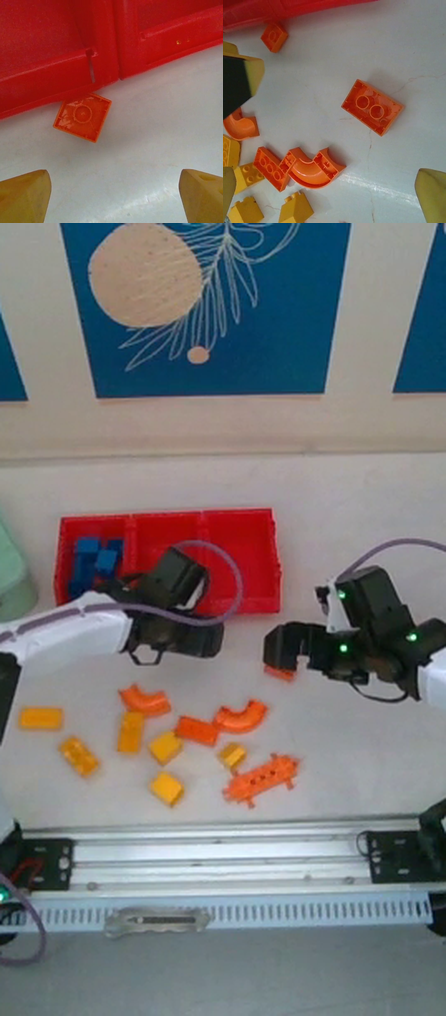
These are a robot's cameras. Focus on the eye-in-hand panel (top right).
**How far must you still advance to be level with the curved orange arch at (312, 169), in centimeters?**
9.3 cm

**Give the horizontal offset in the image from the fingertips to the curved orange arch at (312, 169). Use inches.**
left 0.6 in

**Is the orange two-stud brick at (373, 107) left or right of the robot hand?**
right

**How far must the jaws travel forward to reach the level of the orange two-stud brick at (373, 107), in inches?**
3.2 in

